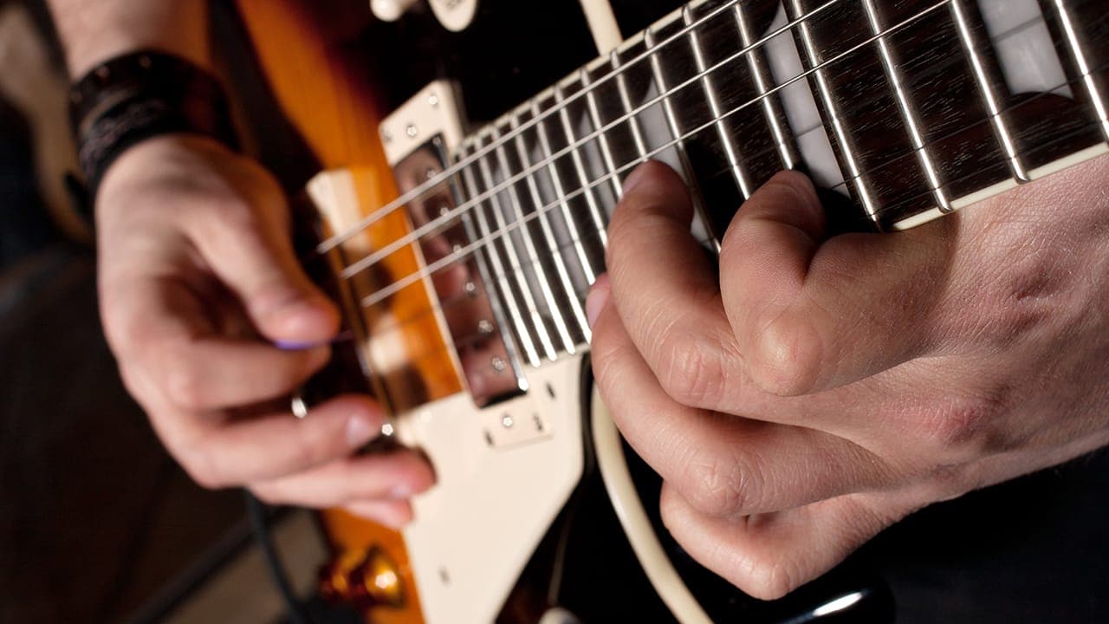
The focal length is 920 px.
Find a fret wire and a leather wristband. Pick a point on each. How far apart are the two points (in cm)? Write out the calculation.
Fret wire: pixel (529, 252), depth ≈ 21.0 cm
Leather wristband: pixel (143, 107), depth ≈ 28.4 cm
Gap in the image plane ≈ 13.1 cm
Depth gap = 28.4 - 21.0 = 7.4 cm
Distance = √(gap in the image plane² + depth gap²) = √(13.1² + 7.4²) = 15.0 cm
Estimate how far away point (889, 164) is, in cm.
15.3
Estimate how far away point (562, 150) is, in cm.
19.8
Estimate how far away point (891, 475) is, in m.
0.170
